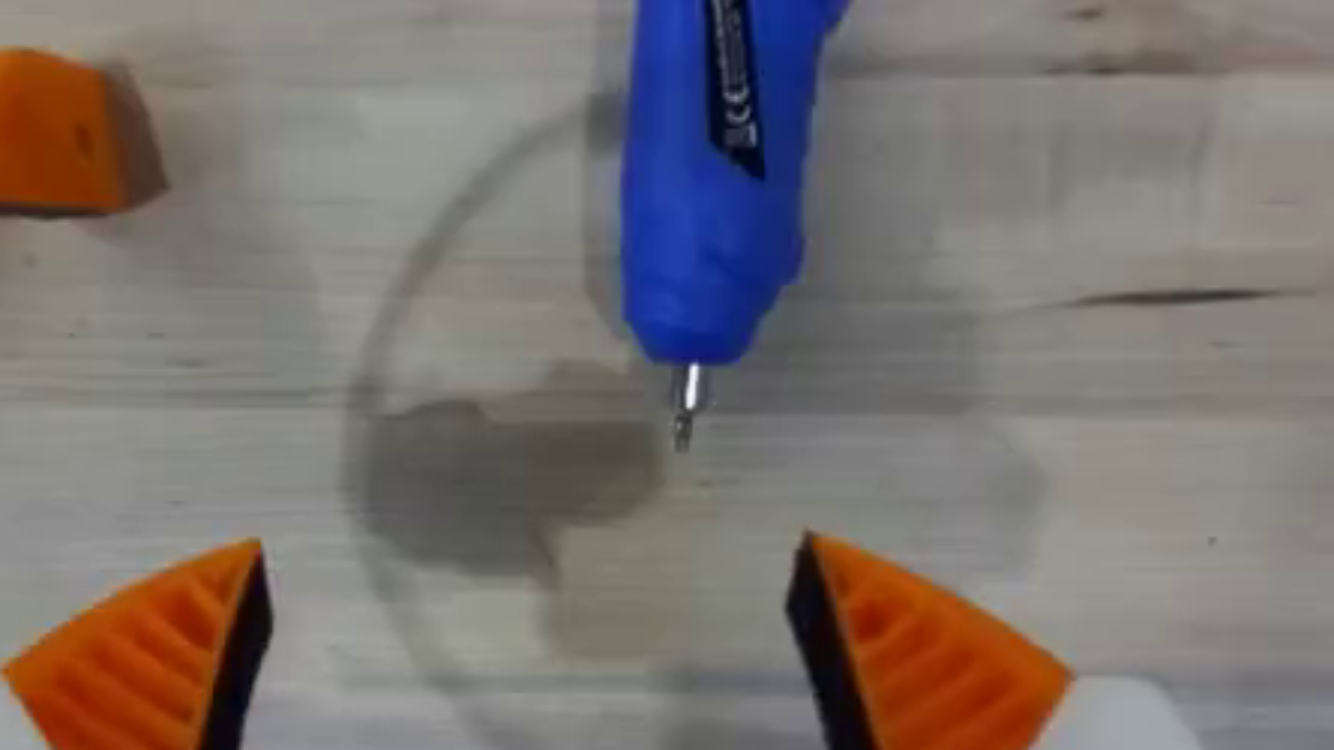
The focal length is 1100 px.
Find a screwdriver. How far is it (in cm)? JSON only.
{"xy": [720, 163], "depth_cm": 26.2}
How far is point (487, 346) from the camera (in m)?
0.321
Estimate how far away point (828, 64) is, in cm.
29.7
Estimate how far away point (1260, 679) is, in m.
0.330
